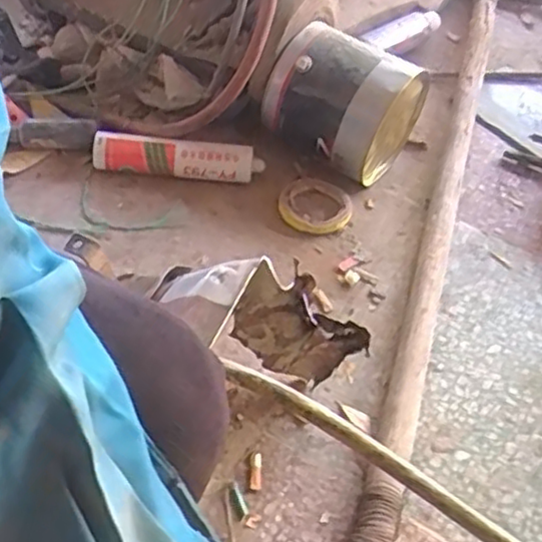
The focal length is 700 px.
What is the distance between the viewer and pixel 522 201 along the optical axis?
980 mm

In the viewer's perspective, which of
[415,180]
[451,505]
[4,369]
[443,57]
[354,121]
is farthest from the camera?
[443,57]

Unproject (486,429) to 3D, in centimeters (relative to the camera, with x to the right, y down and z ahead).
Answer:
(22.1, 16.3, 73.5)

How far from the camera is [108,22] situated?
3.258ft

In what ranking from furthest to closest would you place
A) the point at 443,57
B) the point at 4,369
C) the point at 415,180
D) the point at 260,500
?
the point at 443,57
the point at 415,180
the point at 260,500
the point at 4,369

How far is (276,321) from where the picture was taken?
27.57 inches

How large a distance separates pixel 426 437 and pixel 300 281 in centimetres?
21.0

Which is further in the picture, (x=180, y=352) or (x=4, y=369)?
(x=180, y=352)

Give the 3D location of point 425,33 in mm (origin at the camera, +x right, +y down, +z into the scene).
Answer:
(258, -399, 1205)

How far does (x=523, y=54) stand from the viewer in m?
1.27

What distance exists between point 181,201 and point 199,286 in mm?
292

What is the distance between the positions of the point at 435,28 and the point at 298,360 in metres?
0.76

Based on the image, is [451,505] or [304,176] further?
[304,176]

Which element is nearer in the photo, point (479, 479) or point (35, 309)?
point (35, 309)

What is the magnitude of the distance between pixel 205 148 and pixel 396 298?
0.31 m

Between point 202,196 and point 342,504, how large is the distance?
434 mm

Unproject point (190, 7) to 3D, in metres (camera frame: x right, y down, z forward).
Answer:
(-0.119, -0.389, 1.042)

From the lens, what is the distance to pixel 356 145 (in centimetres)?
89.1

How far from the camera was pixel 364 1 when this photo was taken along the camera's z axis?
1212 millimetres

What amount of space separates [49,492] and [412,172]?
2.688 feet

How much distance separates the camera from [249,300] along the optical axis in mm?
690

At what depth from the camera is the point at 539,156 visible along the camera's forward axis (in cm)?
102.1

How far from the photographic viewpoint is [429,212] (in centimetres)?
91.6
